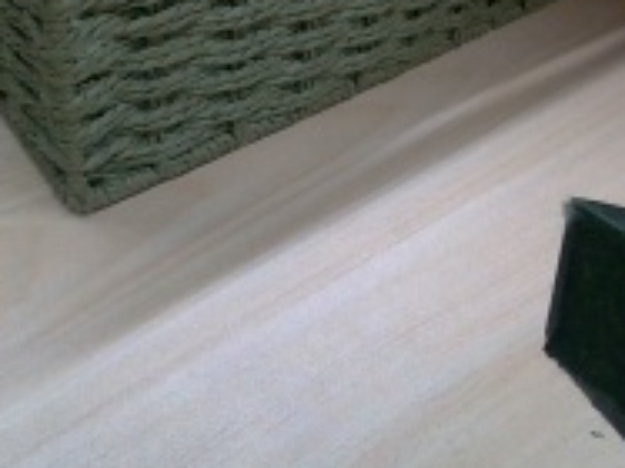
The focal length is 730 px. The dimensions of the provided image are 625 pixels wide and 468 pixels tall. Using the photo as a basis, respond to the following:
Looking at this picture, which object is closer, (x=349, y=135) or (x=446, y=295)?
(x=446, y=295)

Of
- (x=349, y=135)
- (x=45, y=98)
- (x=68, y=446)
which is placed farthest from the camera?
(x=349, y=135)

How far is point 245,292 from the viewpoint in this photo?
0.693 ft

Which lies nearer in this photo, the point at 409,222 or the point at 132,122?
the point at 132,122

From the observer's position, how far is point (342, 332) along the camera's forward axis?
207 mm

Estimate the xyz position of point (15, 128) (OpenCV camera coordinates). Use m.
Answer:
(-0.101, -0.036, 0.234)

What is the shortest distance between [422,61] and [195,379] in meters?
0.16

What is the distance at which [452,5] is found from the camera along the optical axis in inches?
11.08

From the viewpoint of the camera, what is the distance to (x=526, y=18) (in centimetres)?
32.4

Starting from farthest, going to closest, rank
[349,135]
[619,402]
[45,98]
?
[349,135] > [45,98] > [619,402]

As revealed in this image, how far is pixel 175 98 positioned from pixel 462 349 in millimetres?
109

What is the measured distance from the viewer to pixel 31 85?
0.20 meters

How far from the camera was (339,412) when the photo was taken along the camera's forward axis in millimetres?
191

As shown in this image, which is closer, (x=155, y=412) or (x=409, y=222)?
(x=155, y=412)

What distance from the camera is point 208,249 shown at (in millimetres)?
219

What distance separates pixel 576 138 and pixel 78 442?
0.20 m

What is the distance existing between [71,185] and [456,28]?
0.17m

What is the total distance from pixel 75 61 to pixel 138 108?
0.090ft

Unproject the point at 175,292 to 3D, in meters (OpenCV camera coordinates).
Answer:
(-0.040, 0.017, 0.207)

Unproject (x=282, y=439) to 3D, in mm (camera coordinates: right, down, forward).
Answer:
(-8, 51, 184)

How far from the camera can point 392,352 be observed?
0.20 metres

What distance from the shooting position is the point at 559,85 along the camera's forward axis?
0.969 feet

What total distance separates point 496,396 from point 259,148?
10.9 centimetres
